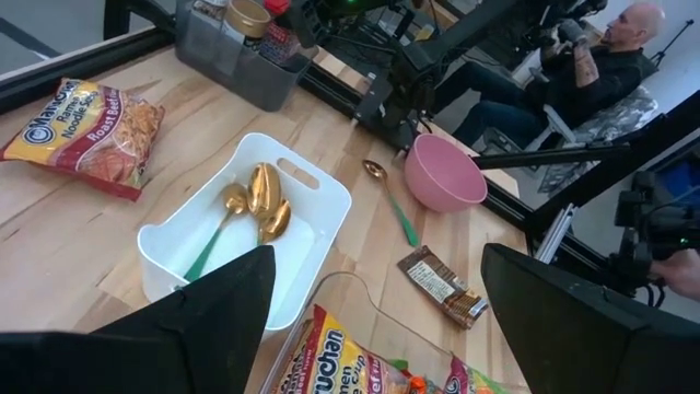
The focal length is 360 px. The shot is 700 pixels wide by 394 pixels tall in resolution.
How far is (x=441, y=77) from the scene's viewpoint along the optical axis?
23.81 inches

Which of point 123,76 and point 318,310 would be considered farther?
point 123,76

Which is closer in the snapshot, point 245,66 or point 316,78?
point 245,66

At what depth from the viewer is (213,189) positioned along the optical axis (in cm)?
37.9

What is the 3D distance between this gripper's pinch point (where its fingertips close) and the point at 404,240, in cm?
42.9

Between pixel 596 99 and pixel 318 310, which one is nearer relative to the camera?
pixel 318 310

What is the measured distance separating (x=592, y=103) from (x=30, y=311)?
7.221 ft

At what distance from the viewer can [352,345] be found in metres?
0.286

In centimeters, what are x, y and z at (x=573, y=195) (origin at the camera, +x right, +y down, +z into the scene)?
(41.2, -1.0, 65.4)

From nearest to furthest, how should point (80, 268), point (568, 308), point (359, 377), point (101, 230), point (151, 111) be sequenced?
1. point (568, 308)
2. point (359, 377)
3. point (80, 268)
4. point (101, 230)
5. point (151, 111)

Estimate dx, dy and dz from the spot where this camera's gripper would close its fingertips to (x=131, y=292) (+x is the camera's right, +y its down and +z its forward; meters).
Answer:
(-0.206, 0.063, 0.202)

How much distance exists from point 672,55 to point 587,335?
16.837 ft

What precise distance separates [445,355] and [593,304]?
41.3cm

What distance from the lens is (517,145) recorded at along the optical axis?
2177 mm

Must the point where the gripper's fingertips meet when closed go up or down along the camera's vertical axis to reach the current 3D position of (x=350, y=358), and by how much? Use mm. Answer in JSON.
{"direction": "down", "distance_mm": 103}

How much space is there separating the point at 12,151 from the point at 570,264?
891 millimetres

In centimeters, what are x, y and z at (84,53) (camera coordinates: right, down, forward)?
(-33.7, -18.5, 44.0)

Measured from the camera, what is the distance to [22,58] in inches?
56.95

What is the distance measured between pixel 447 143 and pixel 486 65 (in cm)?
197.0

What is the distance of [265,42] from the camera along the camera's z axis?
531 millimetres

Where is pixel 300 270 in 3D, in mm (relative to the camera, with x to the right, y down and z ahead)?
(-59, 80, 403)

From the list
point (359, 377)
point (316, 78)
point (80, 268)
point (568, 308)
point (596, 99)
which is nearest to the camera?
point (568, 308)

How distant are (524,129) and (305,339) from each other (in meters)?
2.157

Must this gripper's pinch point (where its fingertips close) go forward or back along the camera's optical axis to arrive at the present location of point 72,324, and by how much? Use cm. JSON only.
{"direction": "forward", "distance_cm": 16.9}

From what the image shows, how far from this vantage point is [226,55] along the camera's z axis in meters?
0.515

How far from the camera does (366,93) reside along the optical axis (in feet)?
2.357

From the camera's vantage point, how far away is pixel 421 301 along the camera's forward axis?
47.3 centimetres
